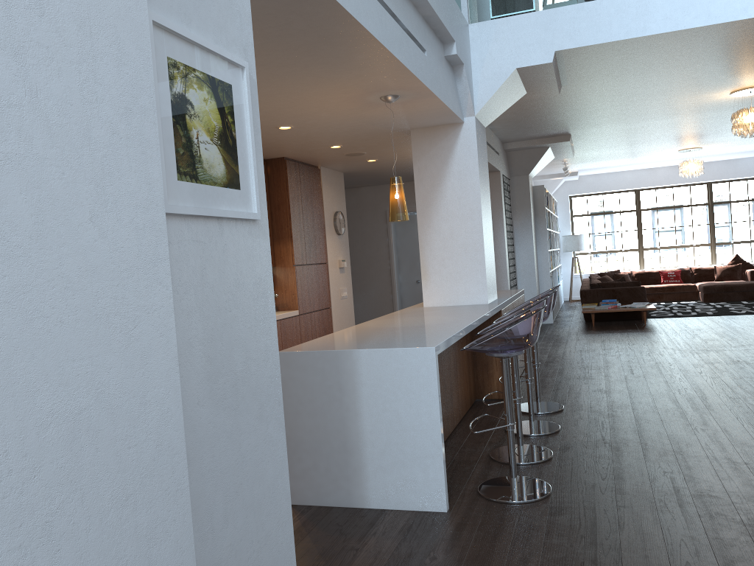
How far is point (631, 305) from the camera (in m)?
10.460
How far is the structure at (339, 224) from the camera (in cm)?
822.8
